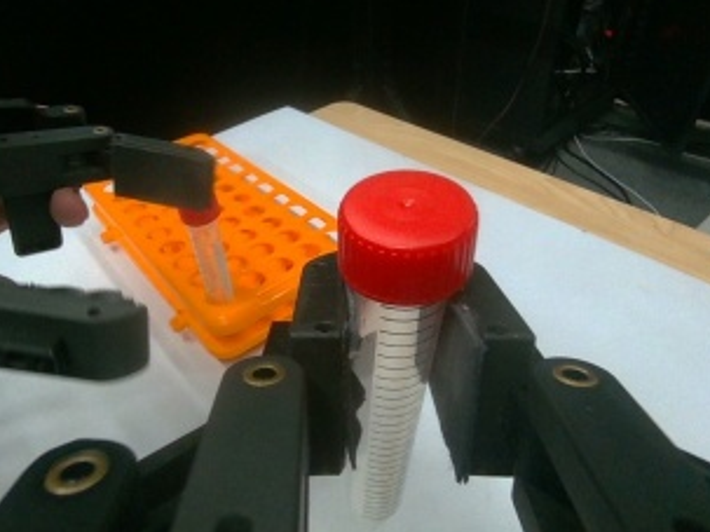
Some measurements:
<question>Give me the direct distance from the red-capped graduated tube at (x=401, y=340) to the spot at (x=324, y=66). A rough figure will do. Tell me briefly.</question>
<answer>1619 millimeters</answer>
<question>Give me the direct distance from the spot at (x=420, y=369) to the spot at (x=481, y=261). A rough figure will do. Tell me briefly.</question>
<answer>327 millimeters</answer>
<question>Give me the direct distance from the spot at (x=221, y=62) to the spot at (x=608, y=350). A rough figure will do. Tell me briefly.</question>
<answer>1186 millimeters</answer>
<question>Give me the direct distance from the spot at (x=298, y=26) to the spot at (x=636, y=73). A rough figure will do. Tell me briefly.</question>
<answer>1205 millimeters</answer>
<question>From the camera's point of view, which is nearer: the spot at (x=221, y=62) or the red-capped graduated tube at (x=401, y=340)? Tell me briefly.</question>
<answer>The red-capped graduated tube at (x=401, y=340) is nearer the lens.</answer>
